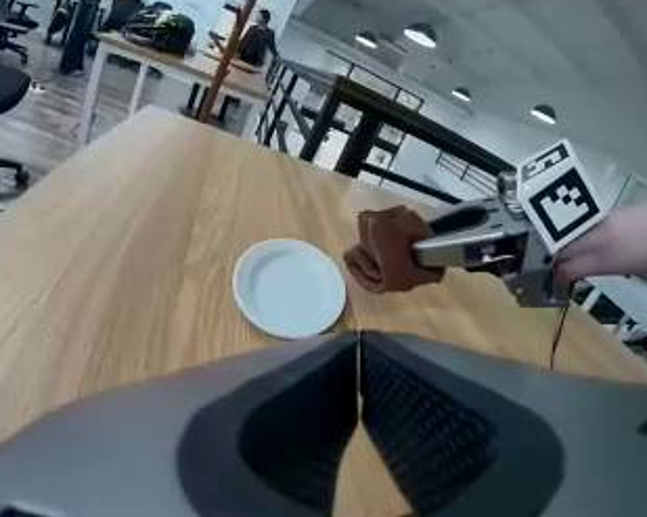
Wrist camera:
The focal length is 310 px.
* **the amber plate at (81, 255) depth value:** No amber plate in view
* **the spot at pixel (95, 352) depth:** 21 cm
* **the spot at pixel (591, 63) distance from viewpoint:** 312 cm
